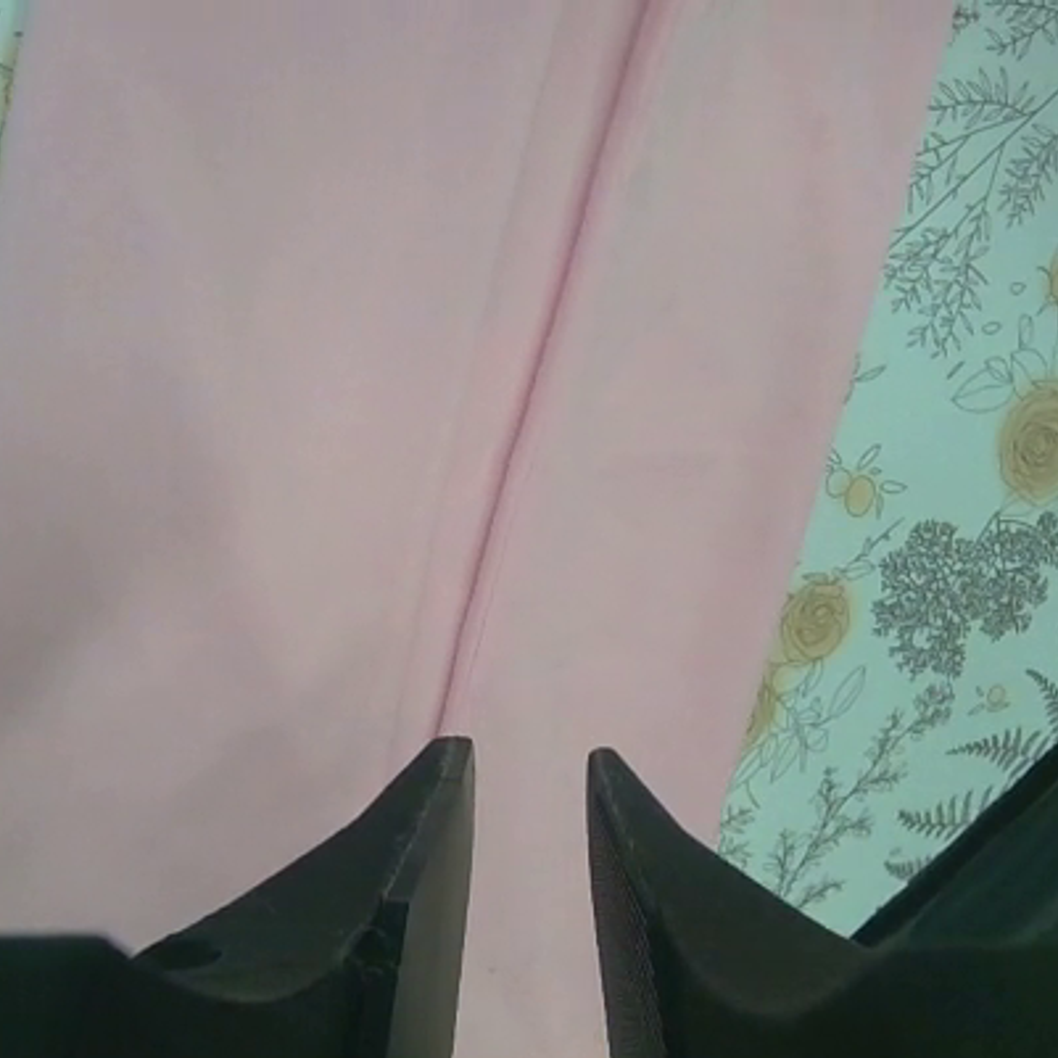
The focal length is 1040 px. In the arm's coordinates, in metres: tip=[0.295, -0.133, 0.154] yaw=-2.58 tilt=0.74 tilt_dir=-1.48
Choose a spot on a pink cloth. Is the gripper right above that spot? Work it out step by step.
Pink cloth: at (420, 331)
Spot straight below the gripper: (323, 597)
Gap right in the image ~ 0.027 m
Gap up in the image ~ 0.068 m
Image right, in the arm's axes = (cos(yaw), sin(yaw)) = (cos(-2.58), sin(-2.58)) = (-0.846, -0.533)
Image up, in the arm's axes = (-sin(yaw), cos(yaw)) = (0.533, -0.846)
Move = gap right * image right + gap up * image up = 0.027 * (-0.846, -0.533) + 0.068 * (0.533, -0.846) = (0.013, -0.072) m
Goal = tip + move = (0.295, -0.133) + (0.013, -0.072) = (0.308, -0.205) m
Distance to move = sqrt(0.013**2 + (-0.072)**2) = 0.073 m
Lined up (within 0.02 m)? 0.073 >= 0.02, so no
